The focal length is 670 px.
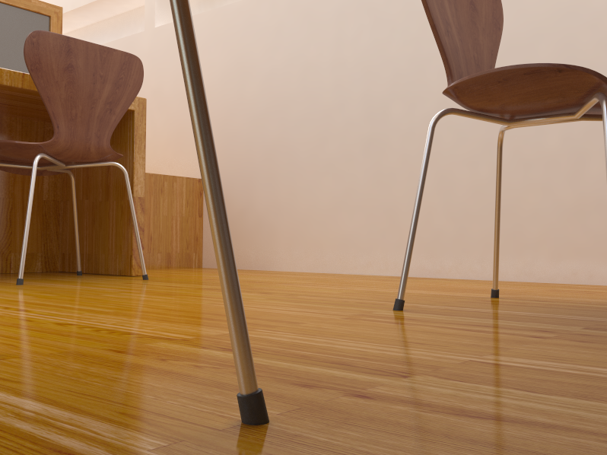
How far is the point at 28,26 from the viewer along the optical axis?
2482mm

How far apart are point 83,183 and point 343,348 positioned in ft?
6.29

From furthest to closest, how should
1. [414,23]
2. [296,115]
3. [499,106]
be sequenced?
[296,115], [414,23], [499,106]

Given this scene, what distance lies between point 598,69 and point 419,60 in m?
0.62

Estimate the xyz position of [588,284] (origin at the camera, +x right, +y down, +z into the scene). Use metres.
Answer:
(0.86, 0.17, 2.06)

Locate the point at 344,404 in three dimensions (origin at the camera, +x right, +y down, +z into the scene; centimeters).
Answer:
(3, 13, 48)

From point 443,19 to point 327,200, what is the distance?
1460mm

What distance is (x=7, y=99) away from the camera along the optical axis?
6.84ft

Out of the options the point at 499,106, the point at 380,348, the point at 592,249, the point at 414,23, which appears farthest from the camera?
the point at 414,23

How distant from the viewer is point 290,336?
2.71 feet

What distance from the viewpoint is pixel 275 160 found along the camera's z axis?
113 inches

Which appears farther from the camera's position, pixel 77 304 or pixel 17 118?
pixel 17 118

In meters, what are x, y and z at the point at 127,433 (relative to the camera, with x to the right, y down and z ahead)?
(-0.10, 0.12, 0.40)

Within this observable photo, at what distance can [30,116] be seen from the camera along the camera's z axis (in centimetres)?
236

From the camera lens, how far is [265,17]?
2.93 meters

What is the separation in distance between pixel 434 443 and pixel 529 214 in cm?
191

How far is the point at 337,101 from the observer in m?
2.67

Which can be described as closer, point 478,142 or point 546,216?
point 546,216

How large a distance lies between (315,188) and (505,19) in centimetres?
95

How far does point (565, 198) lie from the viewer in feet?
6.93

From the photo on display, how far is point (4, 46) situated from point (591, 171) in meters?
2.04

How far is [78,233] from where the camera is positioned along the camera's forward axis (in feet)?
8.02

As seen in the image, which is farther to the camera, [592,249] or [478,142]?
[478,142]
